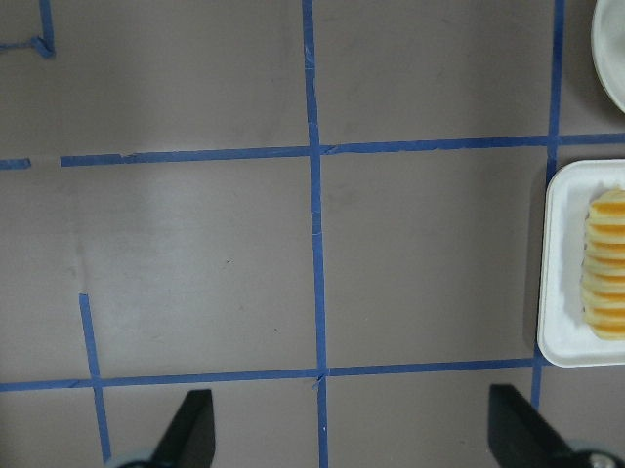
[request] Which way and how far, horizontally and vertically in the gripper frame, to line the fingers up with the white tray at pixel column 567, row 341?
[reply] Right 26.2 cm; down 9.6 cm.
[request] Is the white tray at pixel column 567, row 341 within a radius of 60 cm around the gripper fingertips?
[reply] Yes.
